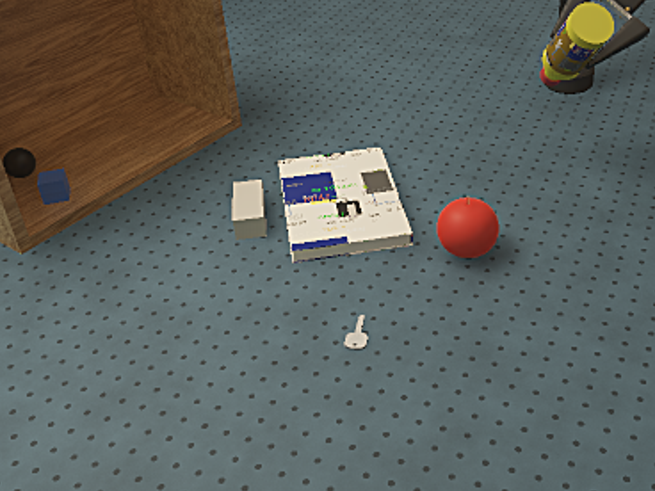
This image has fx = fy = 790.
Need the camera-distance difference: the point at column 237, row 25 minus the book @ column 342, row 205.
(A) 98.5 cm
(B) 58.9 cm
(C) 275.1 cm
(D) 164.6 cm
(B)
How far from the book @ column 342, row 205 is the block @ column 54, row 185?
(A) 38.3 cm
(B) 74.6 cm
(A)
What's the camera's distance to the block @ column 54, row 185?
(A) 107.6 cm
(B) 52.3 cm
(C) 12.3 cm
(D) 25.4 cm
(A)
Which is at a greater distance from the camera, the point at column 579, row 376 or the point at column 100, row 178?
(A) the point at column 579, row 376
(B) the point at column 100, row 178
(B)
